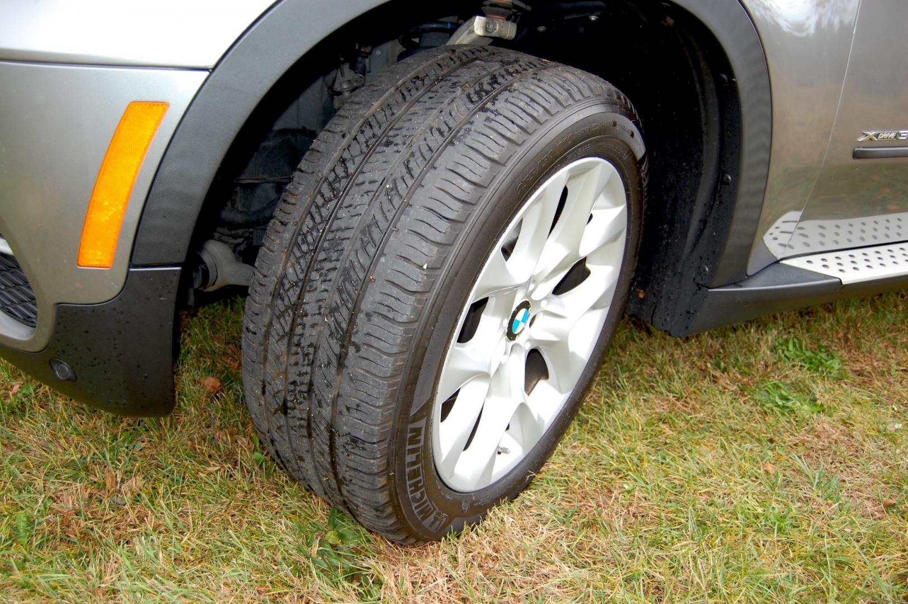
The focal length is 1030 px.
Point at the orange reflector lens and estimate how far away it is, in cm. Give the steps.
Location: (116, 182)
Edge pixels: (87, 265), (145, 103)
Apparent size = √((145 - 87)² + (265 - 103)²) = 172 px
Physical size ≈ 18.8 cm
Distance = focal length × physical size / apparent size = 1030 × 18.8 / 172 = 112.6 cm
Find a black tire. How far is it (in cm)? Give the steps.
Location: (409, 272)
Edge pixels: (312, 486), (511, 53)
Apparent size = √((511 - 312)² + (486 - 53)²) = 477 px
Physical size ≈ 60.3 cm
Distance = focal length × physical size / apparent size = 1030 × 60.3 / 477 = 130.2 cm
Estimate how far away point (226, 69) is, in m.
1.130
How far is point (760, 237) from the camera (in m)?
1.637
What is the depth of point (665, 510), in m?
1.639
